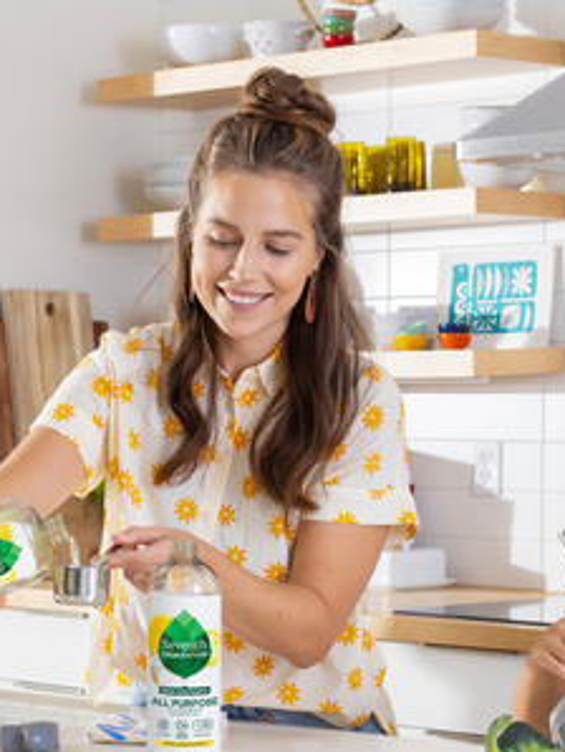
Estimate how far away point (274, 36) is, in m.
4.242
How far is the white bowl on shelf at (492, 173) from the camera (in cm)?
386.5
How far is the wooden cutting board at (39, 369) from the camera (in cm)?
444.1
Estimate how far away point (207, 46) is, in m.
4.383
